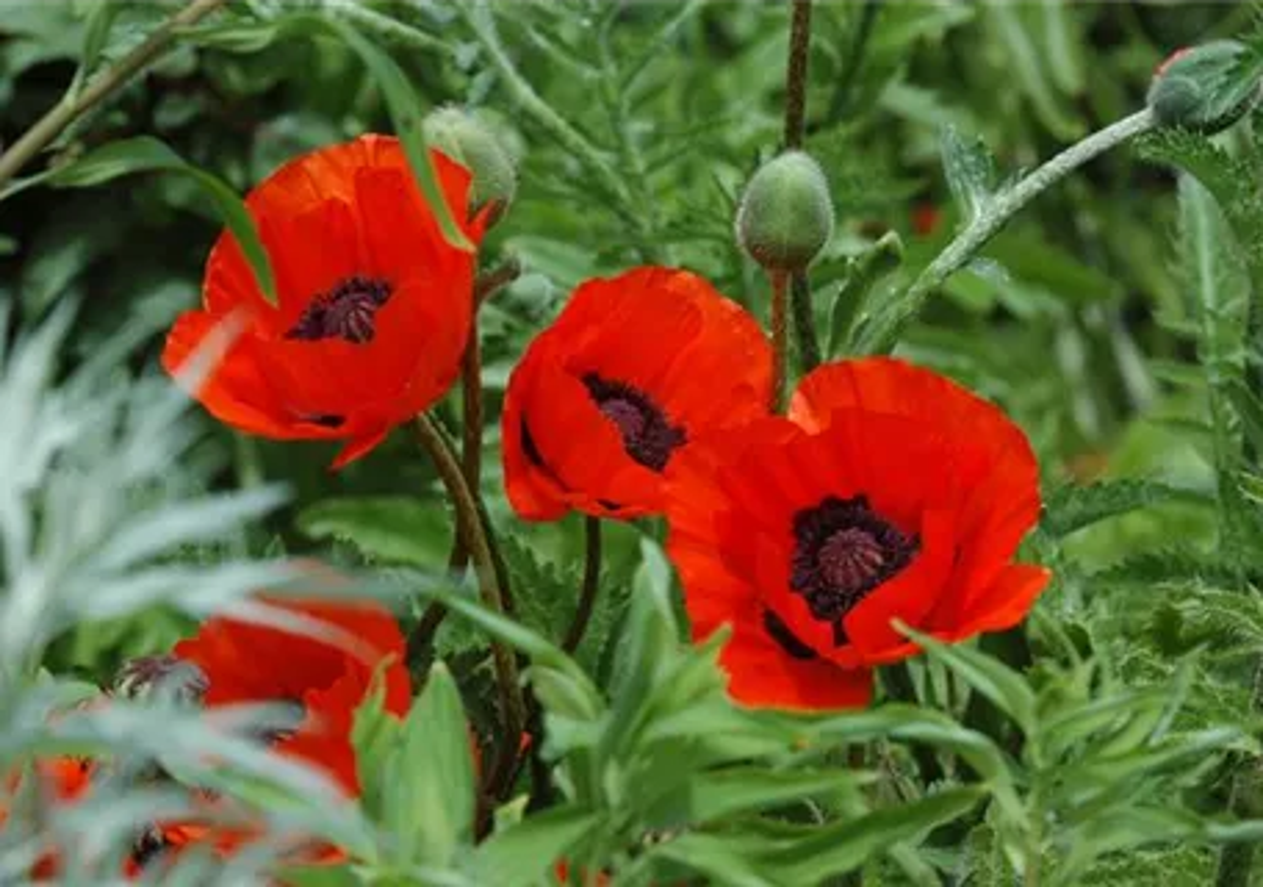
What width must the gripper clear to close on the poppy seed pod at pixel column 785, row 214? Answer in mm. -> 25 millimetres
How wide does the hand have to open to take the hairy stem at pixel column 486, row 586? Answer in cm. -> 0.5 centimetres
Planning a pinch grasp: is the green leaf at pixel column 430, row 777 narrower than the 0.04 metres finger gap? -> yes
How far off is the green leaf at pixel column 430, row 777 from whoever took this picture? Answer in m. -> 1.057 metres
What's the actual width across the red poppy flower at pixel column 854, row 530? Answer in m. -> 0.101 metres
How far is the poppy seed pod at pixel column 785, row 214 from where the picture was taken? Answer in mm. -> 1216 millimetres
